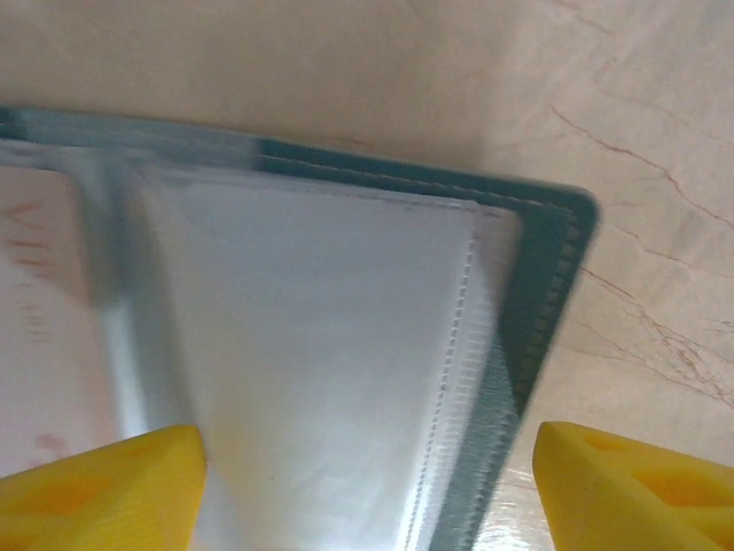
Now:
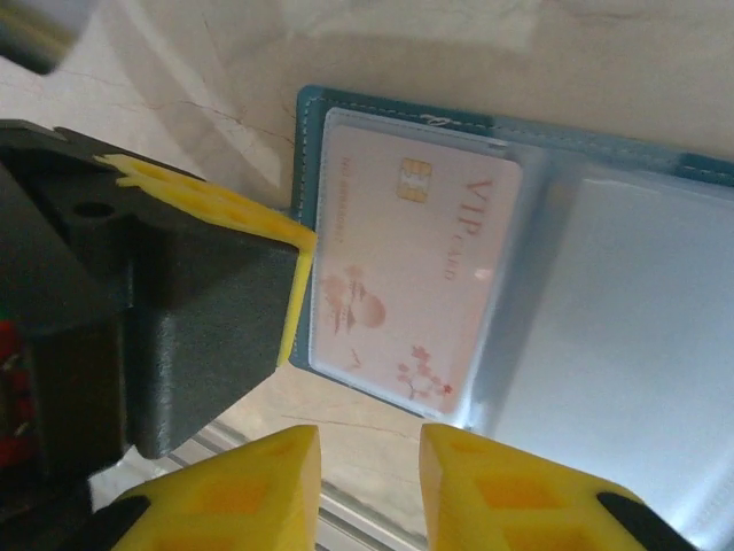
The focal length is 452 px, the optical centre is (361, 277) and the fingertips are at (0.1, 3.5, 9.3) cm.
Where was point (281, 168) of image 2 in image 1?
out of view
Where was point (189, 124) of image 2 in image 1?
out of view
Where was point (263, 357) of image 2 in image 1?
out of view
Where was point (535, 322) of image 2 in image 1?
[187, 360]
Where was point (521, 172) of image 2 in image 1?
[68, 184]
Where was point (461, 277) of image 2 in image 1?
[57, 335]
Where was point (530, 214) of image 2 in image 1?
[108, 236]
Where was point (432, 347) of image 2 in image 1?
[61, 429]
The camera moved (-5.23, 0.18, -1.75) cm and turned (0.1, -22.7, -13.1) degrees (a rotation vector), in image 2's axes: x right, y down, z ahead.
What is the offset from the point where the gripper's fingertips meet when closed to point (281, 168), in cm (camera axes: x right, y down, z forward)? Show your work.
Match in image 1: out of view, so can't triangulate
Depth ≈ 15.0 cm
Right of the camera = (x − centre x) × depth ÷ focal length = (281 − 361) × 15.0 ÷ 452 = -2.7 cm
Down from the camera = (y − centre y) × depth ÷ focal length = (168 − 277) × 15.0 ÷ 452 = -3.6 cm
From the fingertips = (right, down, depth) − fingertips = (-2.7, -3.6, 15.0) − (0.1, 3.5, 9.3) = (-2.8, -7.1, 5.7) cm
If I closed now, would that point be between the fingertips? no
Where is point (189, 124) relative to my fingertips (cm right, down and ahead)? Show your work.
Match in image 1: out of view, so can't triangulate
Depth ≈ 15.9 cm
Right of the camera = (x − centre x) × depth ÷ focal length = (189 − 361) × 15.9 ÷ 452 = -6.1 cm
Down from the camera = (y − centre y) × depth ÷ focal length = (124 − 277) × 15.9 ÷ 452 = -5.4 cm
From the fingertips = (right, down, depth) − fingertips = (-6.1, -5.4, 15.9) − (0.1, 3.5, 9.3) = (-6.2, -8.9, 6.6) cm
If I closed now, would that point be between the fingertips? no
